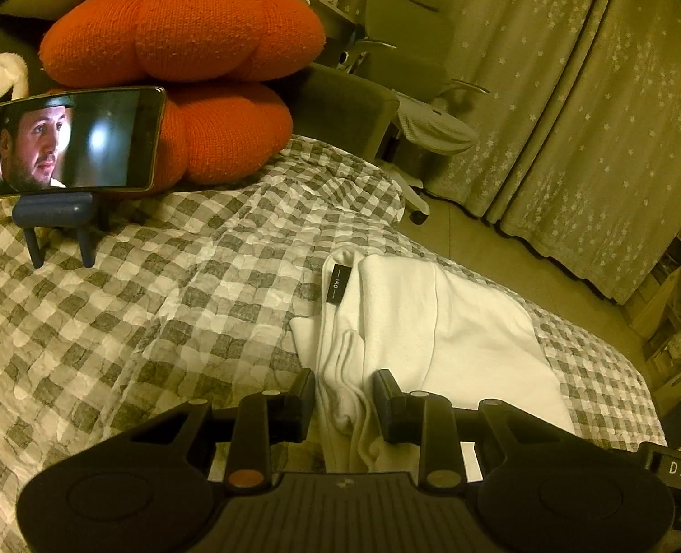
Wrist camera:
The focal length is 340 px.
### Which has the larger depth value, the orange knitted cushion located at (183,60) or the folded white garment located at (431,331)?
orange knitted cushion

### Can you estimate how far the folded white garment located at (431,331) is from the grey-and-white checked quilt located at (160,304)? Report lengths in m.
0.177

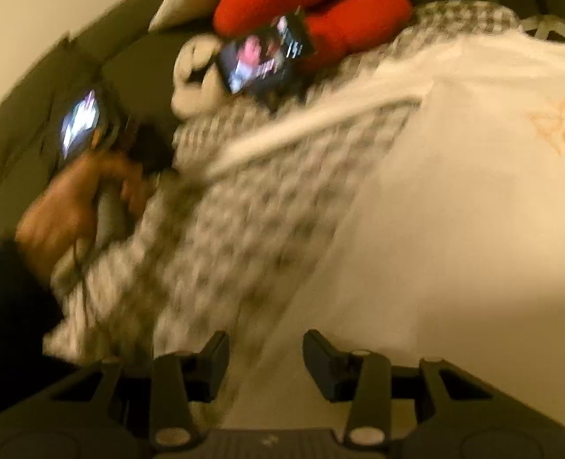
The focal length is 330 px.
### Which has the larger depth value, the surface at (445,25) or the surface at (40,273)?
surface at (445,25)

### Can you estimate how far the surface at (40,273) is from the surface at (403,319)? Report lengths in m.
0.296

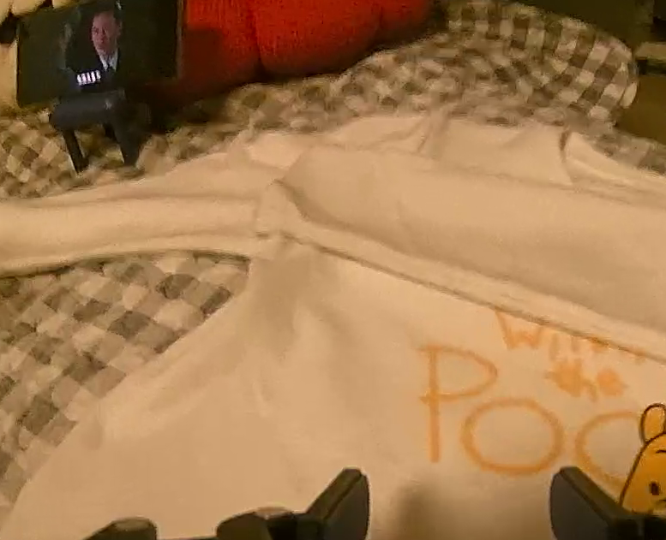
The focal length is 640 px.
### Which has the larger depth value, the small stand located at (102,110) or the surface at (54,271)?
small stand located at (102,110)

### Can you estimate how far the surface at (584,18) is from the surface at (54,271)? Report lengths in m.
0.561

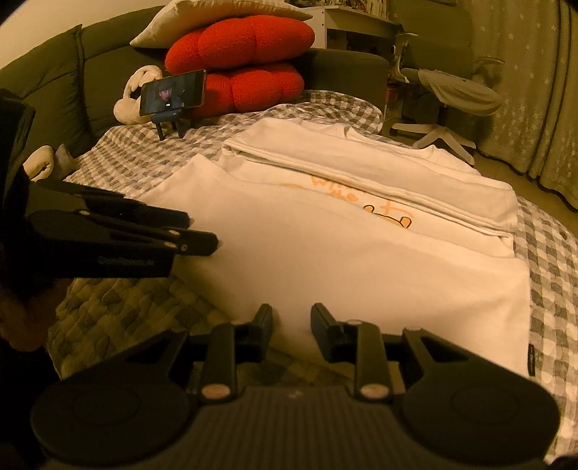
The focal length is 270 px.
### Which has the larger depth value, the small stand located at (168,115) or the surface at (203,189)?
small stand located at (168,115)

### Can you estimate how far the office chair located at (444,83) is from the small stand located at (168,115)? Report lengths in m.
1.174

